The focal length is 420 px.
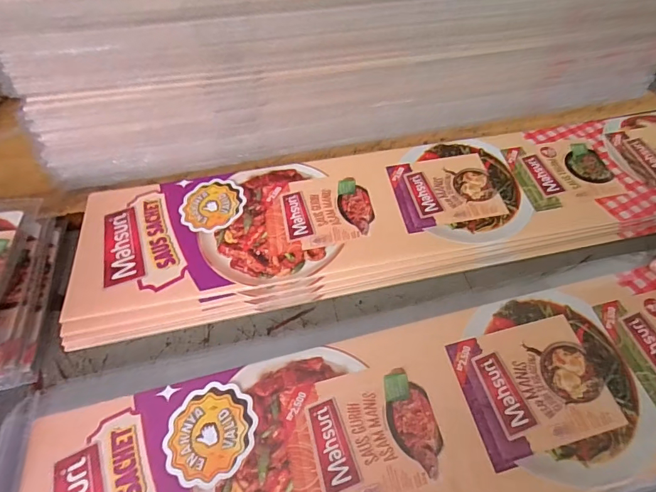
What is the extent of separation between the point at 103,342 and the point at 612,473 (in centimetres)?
32.9

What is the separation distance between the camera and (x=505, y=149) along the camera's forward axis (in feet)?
1.253

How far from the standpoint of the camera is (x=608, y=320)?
27.1 centimetres

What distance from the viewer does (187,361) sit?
0.297 meters

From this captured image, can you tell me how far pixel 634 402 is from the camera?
0.785 ft

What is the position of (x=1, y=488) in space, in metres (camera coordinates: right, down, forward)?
(-0.182, 0.137, 0.258)

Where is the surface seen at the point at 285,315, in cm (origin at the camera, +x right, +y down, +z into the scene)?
(-3.0, 5.1, 31.6)

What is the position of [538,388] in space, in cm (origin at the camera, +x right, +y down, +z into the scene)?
(13.1, 8.8, 25.0)

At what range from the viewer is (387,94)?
1.207 feet

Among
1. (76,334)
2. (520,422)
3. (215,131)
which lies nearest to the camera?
(520,422)

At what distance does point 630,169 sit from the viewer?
0.353 metres

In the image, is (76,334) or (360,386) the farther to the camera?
(76,334)

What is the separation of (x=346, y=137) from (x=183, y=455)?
0.281 m

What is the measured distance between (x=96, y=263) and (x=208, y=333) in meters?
0.105

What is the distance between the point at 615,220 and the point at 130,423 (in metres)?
0.377

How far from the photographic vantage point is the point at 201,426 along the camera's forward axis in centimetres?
26.1

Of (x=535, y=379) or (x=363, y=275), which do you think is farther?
(x=363, y=275)

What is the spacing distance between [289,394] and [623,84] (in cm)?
43.4

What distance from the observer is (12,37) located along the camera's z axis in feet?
0.996

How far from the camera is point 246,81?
0.344 m

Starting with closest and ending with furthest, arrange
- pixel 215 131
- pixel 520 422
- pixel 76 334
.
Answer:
pixel 520 422
pixel 76 334
pixel 215 131

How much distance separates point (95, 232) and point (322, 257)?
184 millimetres
